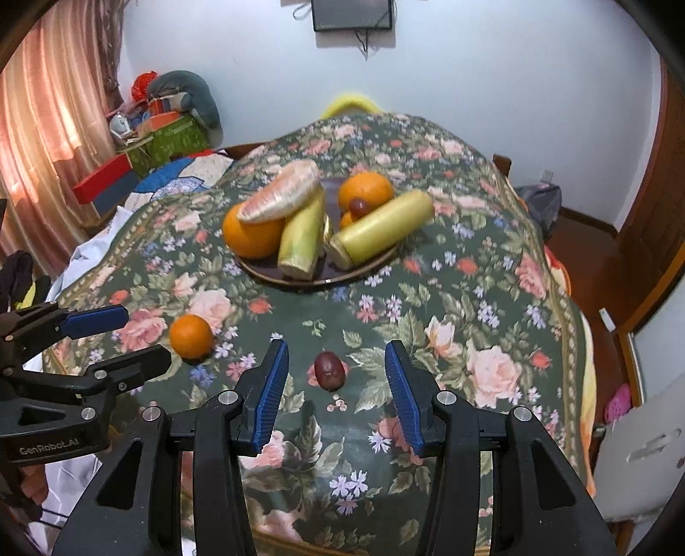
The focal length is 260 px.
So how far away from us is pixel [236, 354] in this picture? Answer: ~19.1 cm
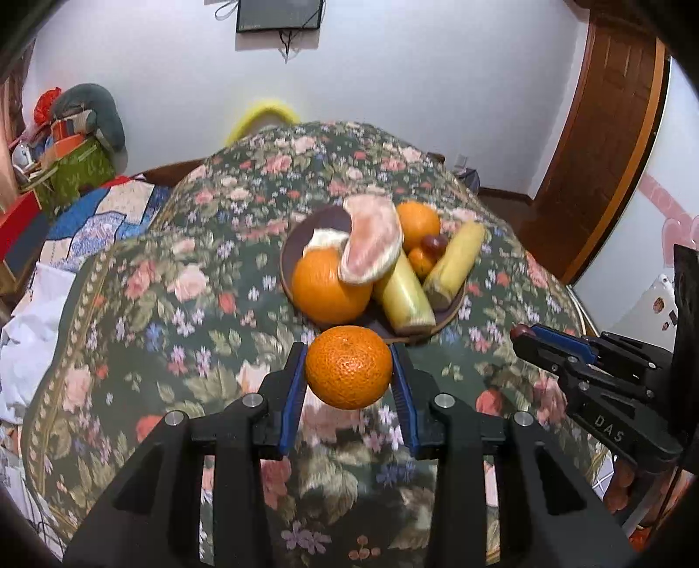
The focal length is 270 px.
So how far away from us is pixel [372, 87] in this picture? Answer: ~115.4 cm
